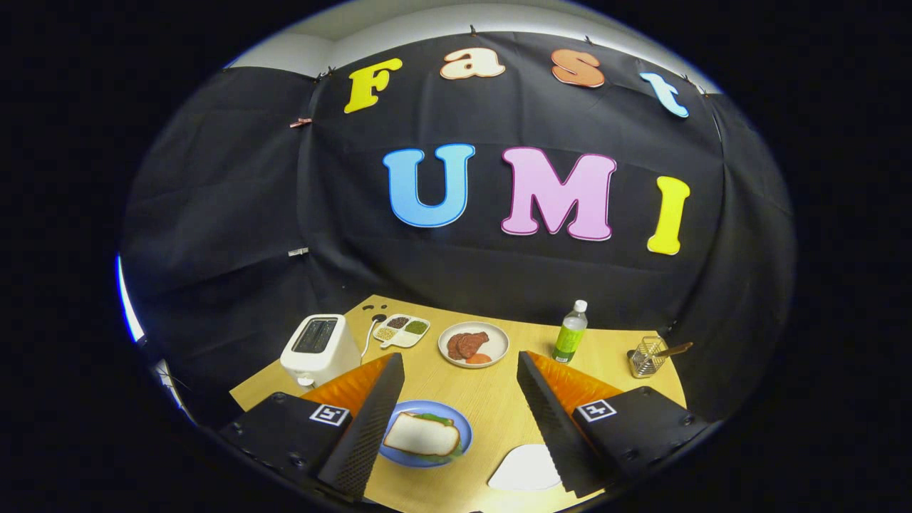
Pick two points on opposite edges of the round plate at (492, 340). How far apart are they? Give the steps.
Physical size ~ 19.9 cm
Edge pixels: (438, 342), (508, 347)
Size in the image = sqrt((508 - 438)**2 + (347 - 342)**2) = 70 px
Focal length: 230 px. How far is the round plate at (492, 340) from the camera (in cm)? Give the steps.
Depth = focal length * physical size / size in the image = 230 * 19.9 / 70 = 65.4 cm
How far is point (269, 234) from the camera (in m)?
0.751
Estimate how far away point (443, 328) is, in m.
0.727
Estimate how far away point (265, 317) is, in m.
0.729
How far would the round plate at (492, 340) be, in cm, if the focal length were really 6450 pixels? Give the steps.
Depth = focal length * physical size / size in the image = 6450 * 19.9 / 70 = 1833.6 cm
